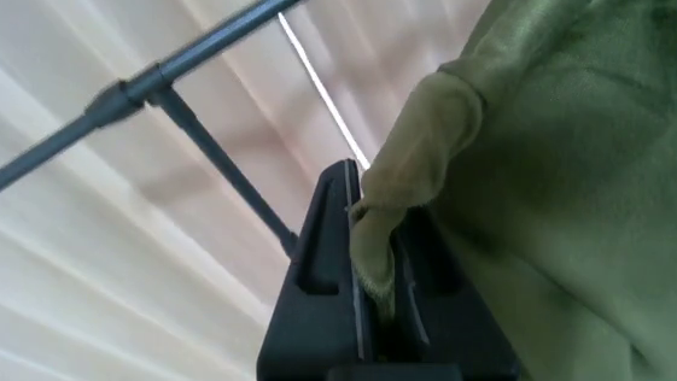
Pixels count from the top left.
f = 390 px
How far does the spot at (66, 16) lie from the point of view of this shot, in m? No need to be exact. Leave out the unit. 0.53
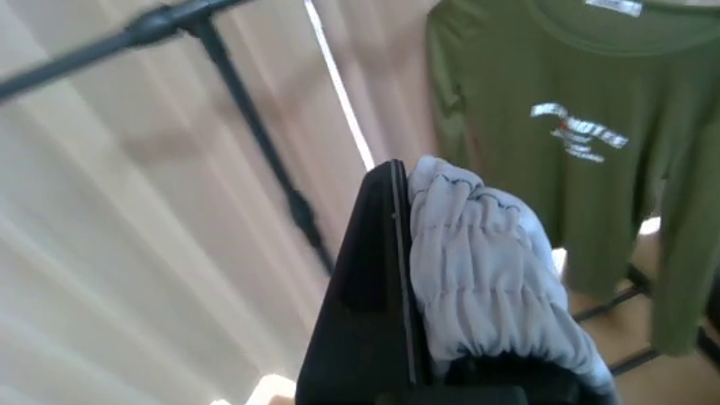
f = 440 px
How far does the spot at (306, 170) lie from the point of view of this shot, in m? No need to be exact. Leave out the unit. 0.91
